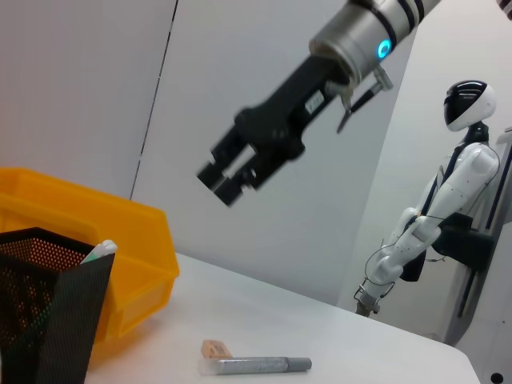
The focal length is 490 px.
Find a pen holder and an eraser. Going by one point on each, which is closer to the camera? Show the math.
Pen holder: at (48, 304), depth ≈ 30.8 cm
Eraser: at (217, 349), depth ≈ 49.1 cm
Depths: 30.8 < 49.1
Closer to the camera: pen holder
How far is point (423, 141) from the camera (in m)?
2.335
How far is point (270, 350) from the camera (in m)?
0.544
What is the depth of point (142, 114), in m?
0.847
